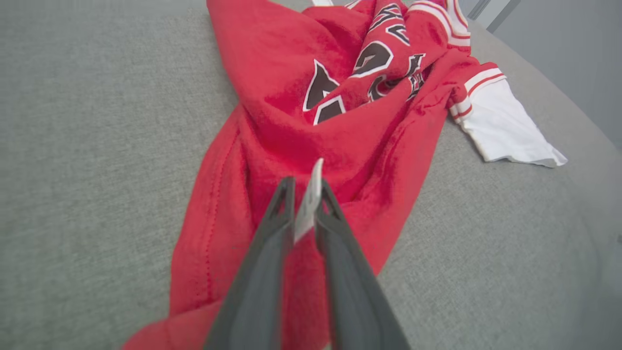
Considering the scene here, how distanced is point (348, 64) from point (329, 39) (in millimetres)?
26

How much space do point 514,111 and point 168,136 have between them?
1.148ft

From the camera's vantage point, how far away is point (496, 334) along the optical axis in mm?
141

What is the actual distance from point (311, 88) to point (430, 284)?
0.481ft

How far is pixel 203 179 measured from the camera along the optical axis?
127 mm

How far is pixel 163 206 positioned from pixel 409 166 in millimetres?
139

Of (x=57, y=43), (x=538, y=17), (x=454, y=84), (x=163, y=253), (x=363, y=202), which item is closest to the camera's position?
(x=163, y=253)

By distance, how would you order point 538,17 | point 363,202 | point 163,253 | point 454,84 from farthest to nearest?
1. point 538,17
2. point 454,84
3. point 363,202
4. point 163,253

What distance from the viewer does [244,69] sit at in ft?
0.486

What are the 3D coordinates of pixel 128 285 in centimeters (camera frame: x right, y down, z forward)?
(-7.7, 5.0, 9.8)

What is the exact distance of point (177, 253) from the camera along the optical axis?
0.108 m

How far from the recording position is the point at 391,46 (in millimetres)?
183

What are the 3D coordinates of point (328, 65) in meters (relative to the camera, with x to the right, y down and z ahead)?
(0.015, -0.081, 0.192)

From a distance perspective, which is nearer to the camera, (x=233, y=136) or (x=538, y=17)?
(x=233, y=136)

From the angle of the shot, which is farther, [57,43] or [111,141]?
[57,43]

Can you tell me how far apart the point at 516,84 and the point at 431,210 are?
0.305 m

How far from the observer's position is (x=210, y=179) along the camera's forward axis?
12.5 cm

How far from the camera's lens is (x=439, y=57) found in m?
0.242

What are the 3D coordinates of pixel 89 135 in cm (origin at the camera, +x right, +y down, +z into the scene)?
(-11.9, -1.7, 12.5)

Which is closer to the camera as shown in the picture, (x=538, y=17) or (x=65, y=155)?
(x=65, y=155)

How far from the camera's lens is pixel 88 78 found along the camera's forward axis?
14.5 centimetres

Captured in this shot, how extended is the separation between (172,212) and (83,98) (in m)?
0.093

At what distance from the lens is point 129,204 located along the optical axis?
0.373 feet
